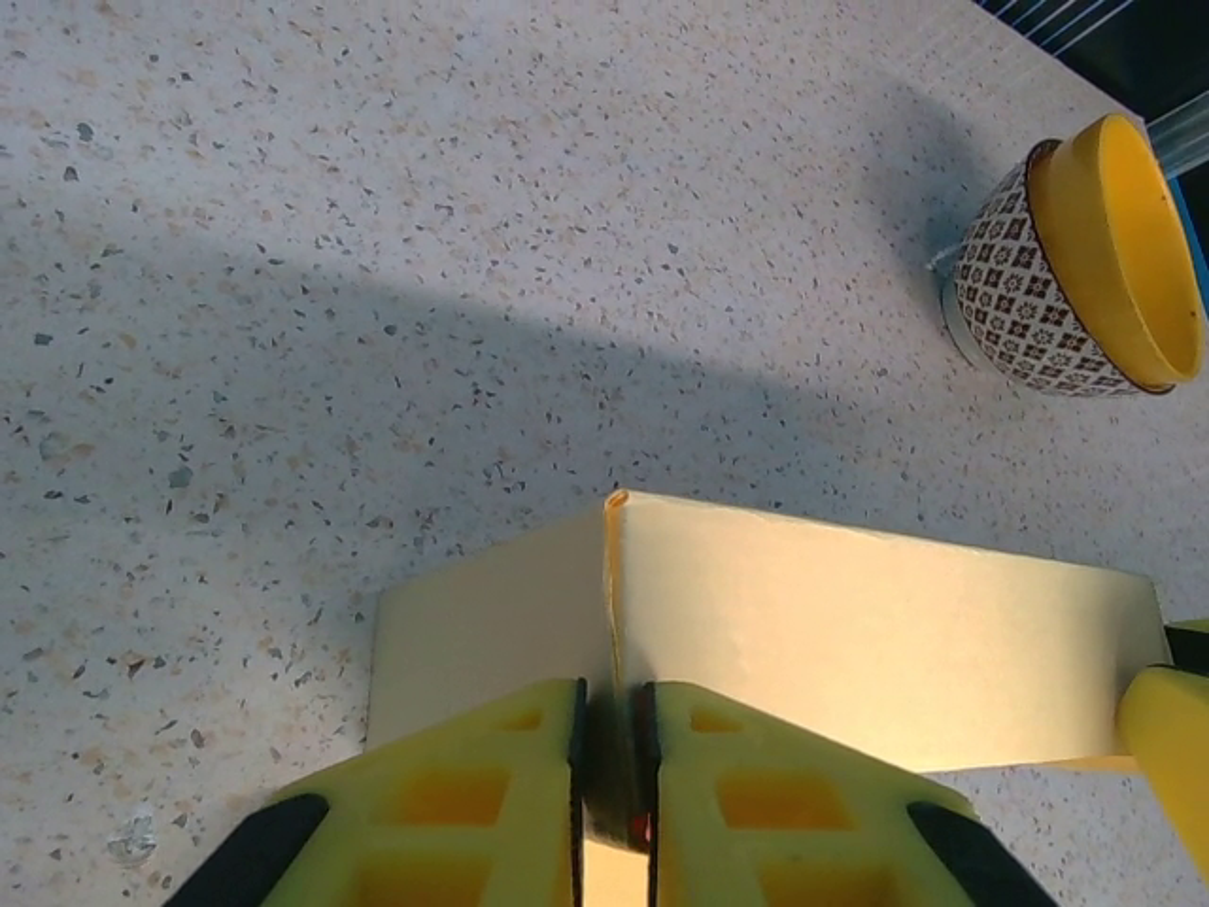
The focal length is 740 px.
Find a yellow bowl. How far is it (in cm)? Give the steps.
Position in the image: (1109, 227)
Opposite edges: (1072, 139), (1174, 383)
Span in pixels = √((1174 - 1072)² + (383 - 139)²) = 264 px
True span ≈ 10.3 cm
Depth = focal length × true span / span in pixels = 740 × 10.3 / 264 = 28.9 cm
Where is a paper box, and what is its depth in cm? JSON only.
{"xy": [934, 656], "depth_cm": 12.2}
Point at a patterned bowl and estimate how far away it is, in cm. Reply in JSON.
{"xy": [1013, 322], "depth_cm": 29.6}
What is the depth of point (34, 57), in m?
0.166
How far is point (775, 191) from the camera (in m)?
0.299
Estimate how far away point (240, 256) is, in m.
0.178
